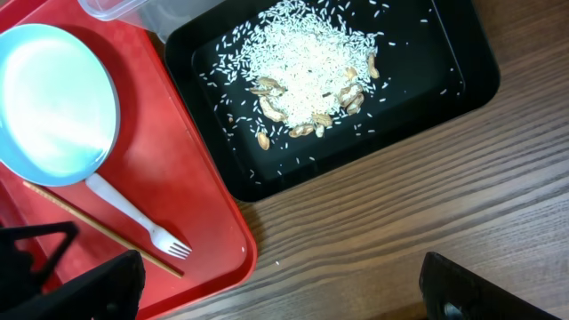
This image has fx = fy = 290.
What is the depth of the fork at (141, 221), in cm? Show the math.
True size ~ 15.5 cm
Opposite edges: (87, 178), (186, 257)
Apparent size = sqrt((186 - 87)**2 + (257 - 178)**2) = 127 px
Depth = focal length * true size / apparent size = 290 * 15.5 / 127 = 35.4 cm
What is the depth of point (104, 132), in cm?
34.3
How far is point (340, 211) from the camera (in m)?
0.320
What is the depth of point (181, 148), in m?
0.334
